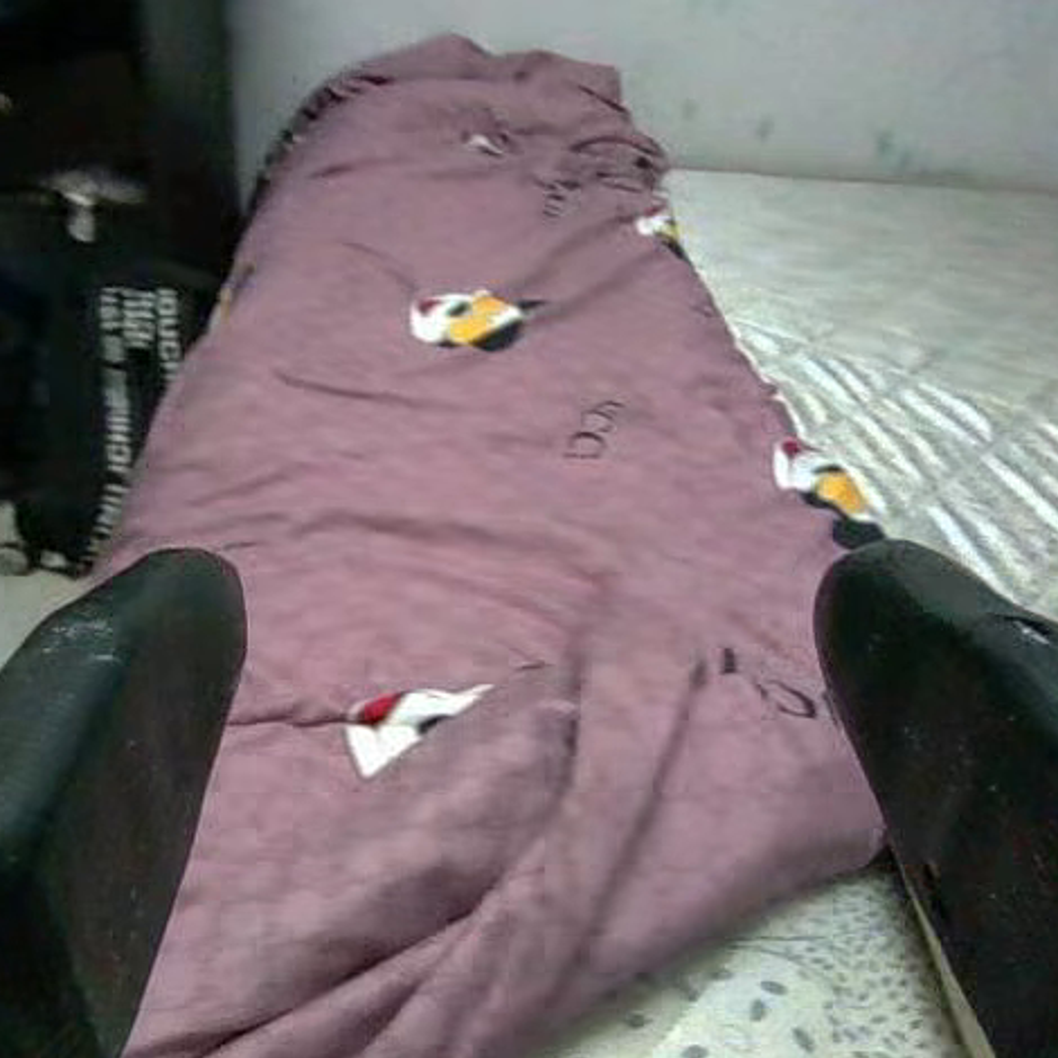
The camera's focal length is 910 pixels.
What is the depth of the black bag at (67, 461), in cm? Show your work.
Real span ~ 40.6 cm
Opposite edges: (18, 573), (154, 264)
Span in the image = sqrt((154 - 18)**2 + (573 - 264)**2) = 338 px
Distance = focal length * real span / span in the image = 910 * 40.6 / 338 = 109.3 cm
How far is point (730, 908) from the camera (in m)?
0.305
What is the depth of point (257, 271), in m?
0.862
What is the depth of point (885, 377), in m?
0.769
